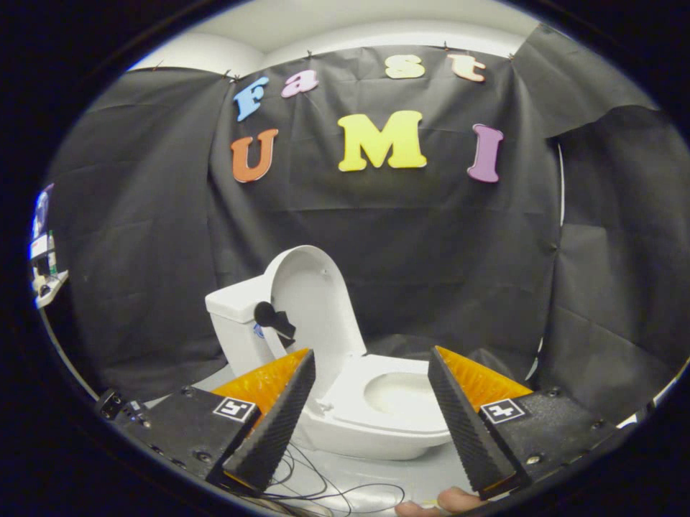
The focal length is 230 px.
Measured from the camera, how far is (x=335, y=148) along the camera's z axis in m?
1.014

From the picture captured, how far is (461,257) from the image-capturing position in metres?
0.979

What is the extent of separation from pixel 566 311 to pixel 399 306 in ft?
2.757

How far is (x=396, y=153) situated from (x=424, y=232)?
437 millimetres

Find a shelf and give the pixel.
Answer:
[47,269]

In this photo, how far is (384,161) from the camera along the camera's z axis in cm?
94.9

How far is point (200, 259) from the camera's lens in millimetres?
1186

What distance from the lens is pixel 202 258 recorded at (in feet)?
3.923

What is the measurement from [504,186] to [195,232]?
1639 millimetres

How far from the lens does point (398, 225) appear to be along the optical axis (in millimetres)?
1032

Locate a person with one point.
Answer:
[446, 501]

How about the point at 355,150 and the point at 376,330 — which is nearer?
the point at 355,150

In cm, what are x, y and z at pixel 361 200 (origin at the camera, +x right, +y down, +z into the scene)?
(7.0, -30.8, 104.6)

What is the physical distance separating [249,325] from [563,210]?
1.130m

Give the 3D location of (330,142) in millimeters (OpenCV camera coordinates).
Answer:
(-93, -658, 1014)

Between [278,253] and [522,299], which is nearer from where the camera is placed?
[522,299]

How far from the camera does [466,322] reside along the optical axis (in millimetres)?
1034

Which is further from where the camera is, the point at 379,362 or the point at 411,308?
the point at 411,308

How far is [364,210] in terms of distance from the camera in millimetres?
1057
